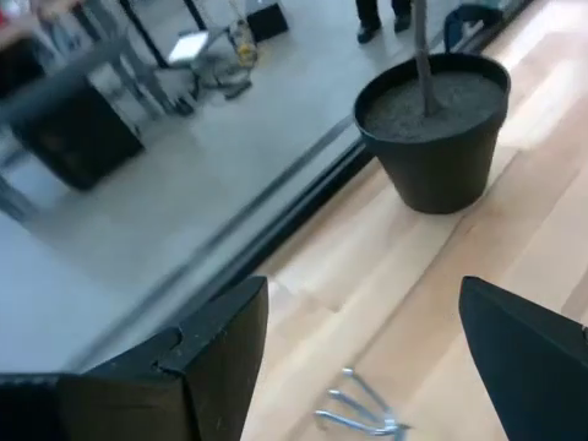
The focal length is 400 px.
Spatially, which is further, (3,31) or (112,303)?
(3,31)

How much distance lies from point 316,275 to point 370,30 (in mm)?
2665

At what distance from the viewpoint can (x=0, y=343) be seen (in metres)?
1.950

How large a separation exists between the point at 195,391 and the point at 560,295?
282 mm

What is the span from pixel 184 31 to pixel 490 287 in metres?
3.992

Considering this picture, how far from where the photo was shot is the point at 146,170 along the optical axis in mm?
2530

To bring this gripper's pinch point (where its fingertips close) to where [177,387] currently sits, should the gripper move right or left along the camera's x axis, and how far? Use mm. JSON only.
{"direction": "left", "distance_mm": 37}

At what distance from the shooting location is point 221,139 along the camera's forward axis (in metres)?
2.464

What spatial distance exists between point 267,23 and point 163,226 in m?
2.001

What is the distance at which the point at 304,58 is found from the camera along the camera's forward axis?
2785 millimetres

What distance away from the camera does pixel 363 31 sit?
2.619m

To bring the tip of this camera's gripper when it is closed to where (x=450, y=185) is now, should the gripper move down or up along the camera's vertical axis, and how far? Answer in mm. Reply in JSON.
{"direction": "up", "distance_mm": 48}

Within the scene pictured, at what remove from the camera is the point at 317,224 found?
0.396 metres

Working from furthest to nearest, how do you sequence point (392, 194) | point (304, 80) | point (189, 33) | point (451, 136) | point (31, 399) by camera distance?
point (189, 33) > point (304, 80) > point (392, 194) > point (451, 136) > point (31, 399)

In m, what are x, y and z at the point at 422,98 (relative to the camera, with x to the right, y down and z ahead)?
(0.101, -0.096, 0.305)

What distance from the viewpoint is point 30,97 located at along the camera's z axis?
2.286 meters

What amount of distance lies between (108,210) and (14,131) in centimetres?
63.5

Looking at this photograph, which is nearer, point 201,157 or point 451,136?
point 451,136

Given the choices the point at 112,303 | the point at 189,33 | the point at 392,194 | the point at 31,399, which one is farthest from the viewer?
the point at 189,33

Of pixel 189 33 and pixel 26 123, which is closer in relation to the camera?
pixel 26 123

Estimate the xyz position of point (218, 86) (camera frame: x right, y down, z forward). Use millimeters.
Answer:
(-540, -974, 2945)

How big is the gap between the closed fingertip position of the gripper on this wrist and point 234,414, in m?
0.045

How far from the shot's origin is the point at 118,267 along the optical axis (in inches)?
79.03

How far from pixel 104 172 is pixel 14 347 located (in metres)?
1.127

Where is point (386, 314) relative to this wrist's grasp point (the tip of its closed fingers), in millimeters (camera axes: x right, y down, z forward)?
(52, 53, 195)

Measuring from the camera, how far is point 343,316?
0.317m

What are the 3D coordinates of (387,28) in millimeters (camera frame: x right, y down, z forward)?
(636, -1298, 2640)
